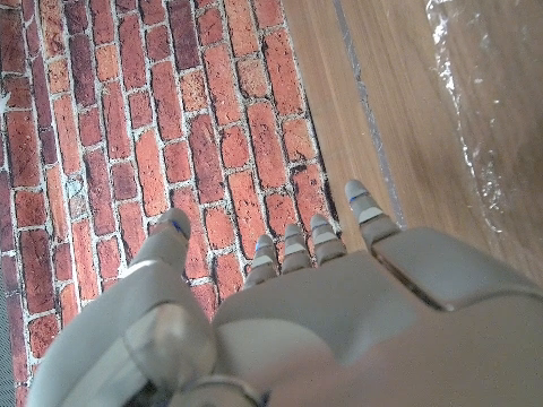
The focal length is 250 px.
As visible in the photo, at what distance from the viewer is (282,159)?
543 millimetres

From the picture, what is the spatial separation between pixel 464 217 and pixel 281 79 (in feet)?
1.58

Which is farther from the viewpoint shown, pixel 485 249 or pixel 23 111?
pixel 23 111

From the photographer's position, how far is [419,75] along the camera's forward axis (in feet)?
0.59

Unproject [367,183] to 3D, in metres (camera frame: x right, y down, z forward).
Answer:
(0.119, -0.022, 0.325)

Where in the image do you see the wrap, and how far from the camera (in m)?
(489, 124), 0.136 m

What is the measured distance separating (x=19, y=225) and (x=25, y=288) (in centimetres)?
14.1

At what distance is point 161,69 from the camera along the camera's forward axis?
23.18 inches

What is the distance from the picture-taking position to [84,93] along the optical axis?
1.982 feet

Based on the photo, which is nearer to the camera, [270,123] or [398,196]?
[398,196]

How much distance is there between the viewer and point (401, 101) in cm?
20.9

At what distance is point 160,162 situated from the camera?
56.6cm

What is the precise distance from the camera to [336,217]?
0.52 metres

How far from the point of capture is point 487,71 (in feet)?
0.43

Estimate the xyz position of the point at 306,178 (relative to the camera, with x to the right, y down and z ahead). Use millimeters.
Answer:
(70, -49, 536)

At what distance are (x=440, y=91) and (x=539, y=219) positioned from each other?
8.4 centimetres

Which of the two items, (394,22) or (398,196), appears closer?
(394,22)

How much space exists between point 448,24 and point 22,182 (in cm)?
84.9
